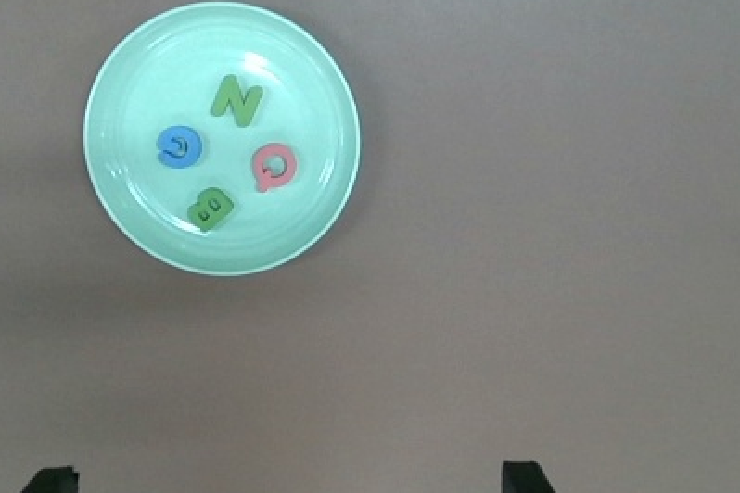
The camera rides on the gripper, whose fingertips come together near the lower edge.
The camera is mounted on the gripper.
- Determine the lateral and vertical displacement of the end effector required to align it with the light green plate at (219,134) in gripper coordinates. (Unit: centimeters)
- left 7.4 cm, up 7.7 cm
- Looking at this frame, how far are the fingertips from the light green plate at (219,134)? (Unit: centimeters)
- 39.9 cm
